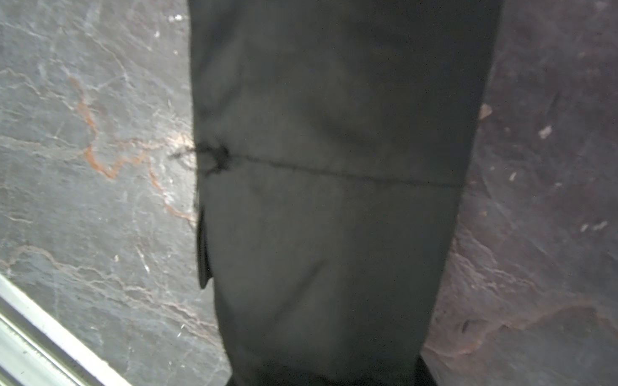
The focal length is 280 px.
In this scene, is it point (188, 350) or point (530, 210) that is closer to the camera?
point (530, 210)

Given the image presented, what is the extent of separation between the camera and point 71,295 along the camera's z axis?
0.384 ft

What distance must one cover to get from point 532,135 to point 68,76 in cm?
15.2

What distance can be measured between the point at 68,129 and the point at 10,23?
3.7 cm

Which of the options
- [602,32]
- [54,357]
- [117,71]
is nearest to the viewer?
[602,32]

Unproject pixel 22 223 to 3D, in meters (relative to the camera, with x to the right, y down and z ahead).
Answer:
(-0.111, 0.012, 0.116)

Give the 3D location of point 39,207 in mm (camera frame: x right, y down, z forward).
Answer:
(-102, 5, 113)

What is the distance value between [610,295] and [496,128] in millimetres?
62

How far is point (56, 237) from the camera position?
0.374 ft

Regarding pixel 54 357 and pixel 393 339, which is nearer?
pixel 393 339

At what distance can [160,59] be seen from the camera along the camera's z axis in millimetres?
96

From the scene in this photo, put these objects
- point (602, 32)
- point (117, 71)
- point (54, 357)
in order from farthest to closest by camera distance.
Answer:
point (54, 357) → point (117, 71) → point (602, 32)

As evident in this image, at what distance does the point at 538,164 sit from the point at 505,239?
23 millimetres

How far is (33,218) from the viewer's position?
0.114 metres

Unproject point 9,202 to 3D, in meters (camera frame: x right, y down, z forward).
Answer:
(-0.115, 0.004, 0.115)

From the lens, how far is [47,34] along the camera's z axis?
0.333ft

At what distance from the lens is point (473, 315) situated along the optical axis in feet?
0.300

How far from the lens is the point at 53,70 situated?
0.103 m

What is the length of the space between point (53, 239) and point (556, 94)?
0.586 ft

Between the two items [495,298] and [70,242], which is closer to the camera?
[495,298]

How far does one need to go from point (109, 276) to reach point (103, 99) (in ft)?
0.201

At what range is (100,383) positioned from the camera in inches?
4.89

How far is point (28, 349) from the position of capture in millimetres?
128
